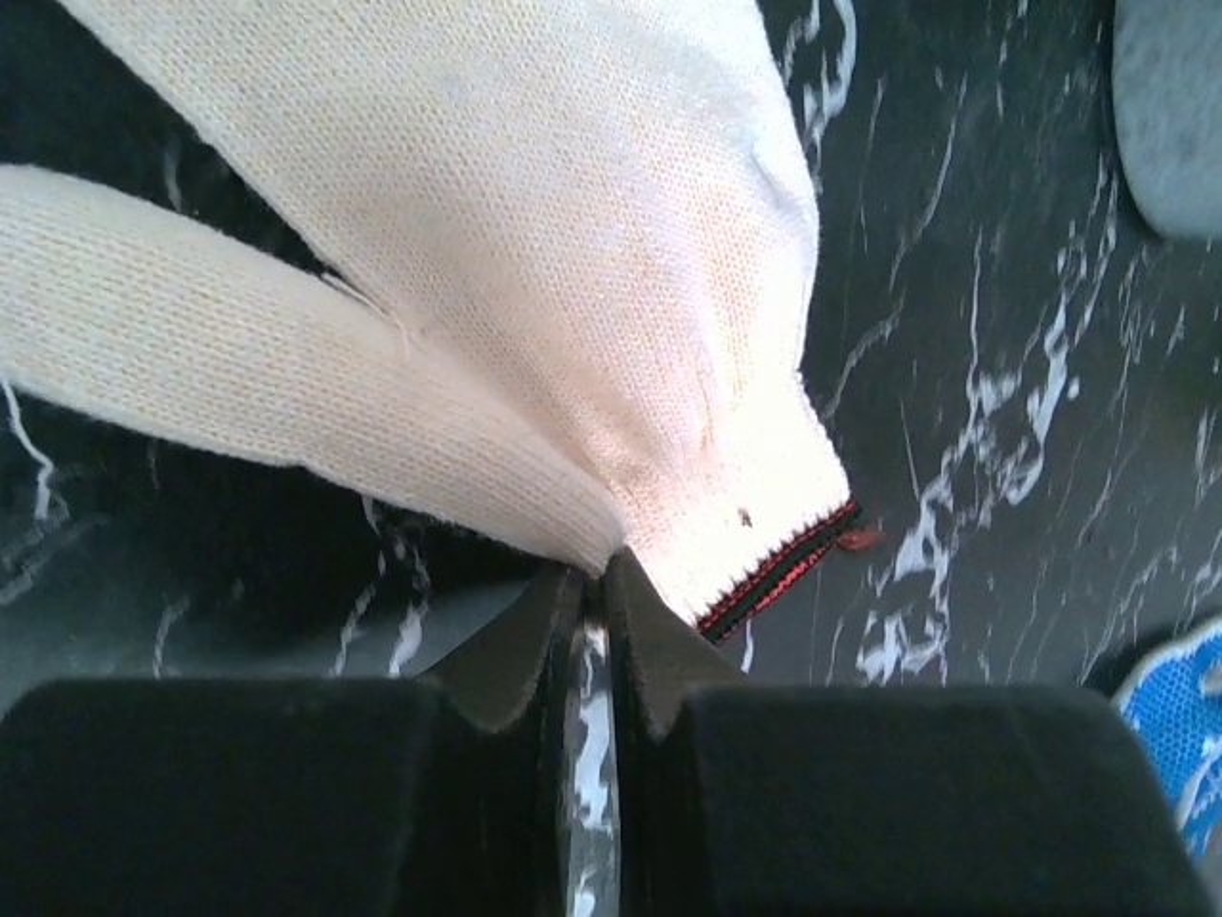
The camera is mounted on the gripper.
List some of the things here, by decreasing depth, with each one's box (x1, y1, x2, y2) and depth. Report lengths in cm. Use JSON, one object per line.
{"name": "blue patterned fabric", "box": [1115, 619, 1222, 858], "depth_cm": 33.3}
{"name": "gray plastic object", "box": [1113, 0, 1222, 241], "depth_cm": 19.8}

